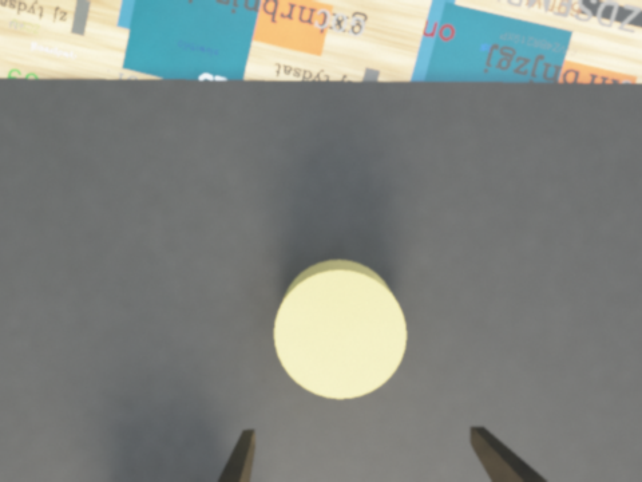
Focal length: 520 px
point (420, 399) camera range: 0.285 metres
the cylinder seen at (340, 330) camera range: 0.246 metres
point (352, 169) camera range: 0.273 metres
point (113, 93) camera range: 0.270 metres
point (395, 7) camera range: 0.266 metres
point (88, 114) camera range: 0.272 metres
